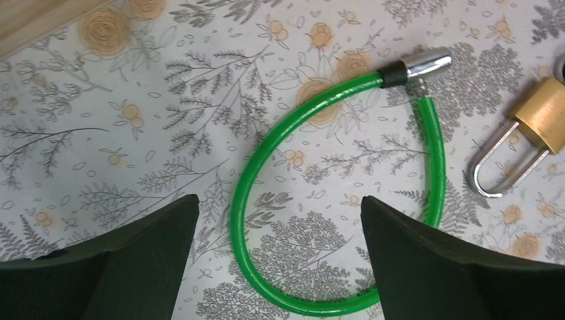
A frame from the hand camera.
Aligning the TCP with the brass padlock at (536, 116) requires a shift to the right.
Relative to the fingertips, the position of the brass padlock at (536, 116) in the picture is higher.
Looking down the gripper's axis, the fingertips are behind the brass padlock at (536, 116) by 11.1 cm.
